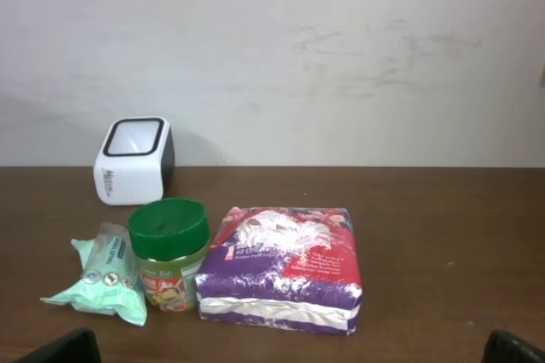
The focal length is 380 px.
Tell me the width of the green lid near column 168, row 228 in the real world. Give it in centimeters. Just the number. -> 6.1
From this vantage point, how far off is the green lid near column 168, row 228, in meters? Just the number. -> 0.308
